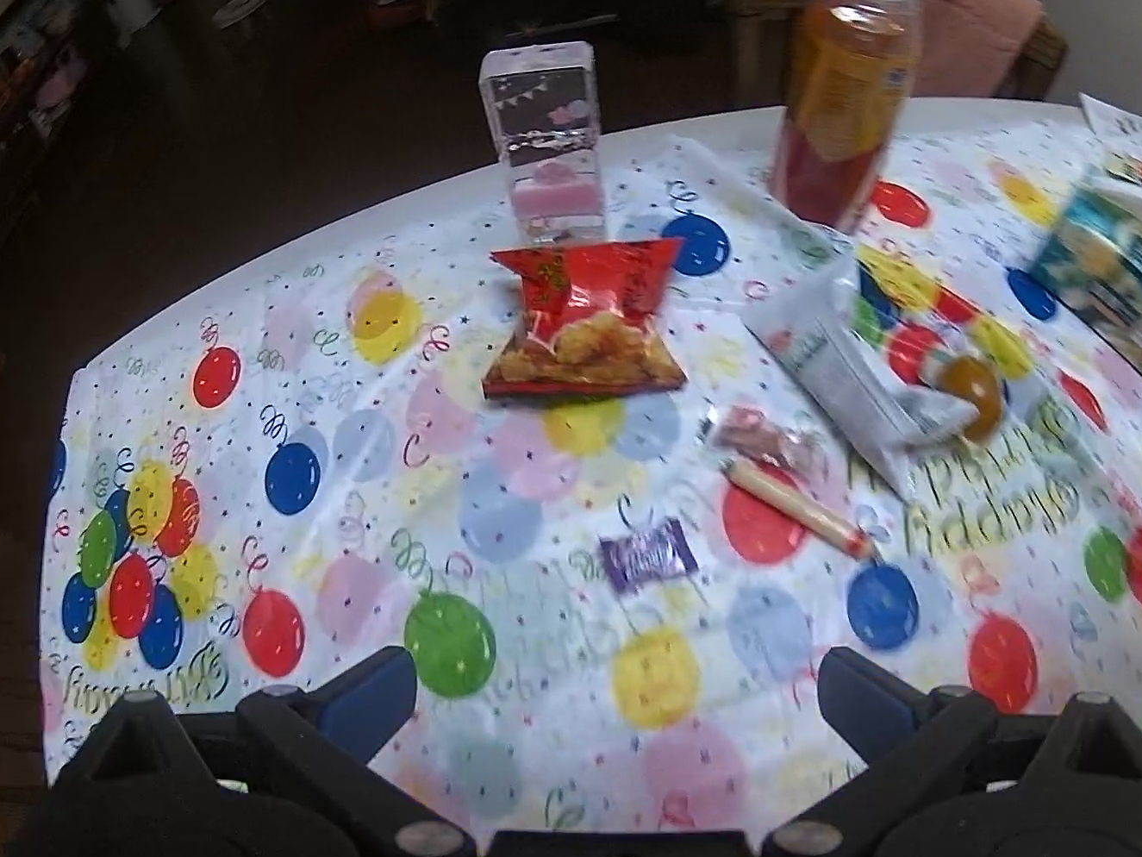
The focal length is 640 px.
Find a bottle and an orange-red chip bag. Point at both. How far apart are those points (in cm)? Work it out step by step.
Bottle: pixel (857, 47), depth ≈ 24.6 cm
Orange-red chip bag: pixel (589, 339), depth ≈ 29.6 cm
Difference in the image plane ≈ 20.1 cm
Depth difference = 29.6 − 24.6 = 5.0 cm
Straight-line distance = √(difference in the image plane² + depth difference²) = √(20.1² + 5.0²) = 20.7 cm
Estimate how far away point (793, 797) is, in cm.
26.3
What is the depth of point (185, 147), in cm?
157.7
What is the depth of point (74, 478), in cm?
34.1
